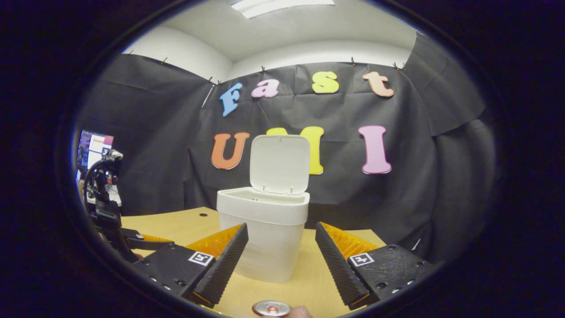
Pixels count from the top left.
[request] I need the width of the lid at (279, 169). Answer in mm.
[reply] 191 mm
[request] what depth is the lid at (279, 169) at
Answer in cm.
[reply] 43.5 cm
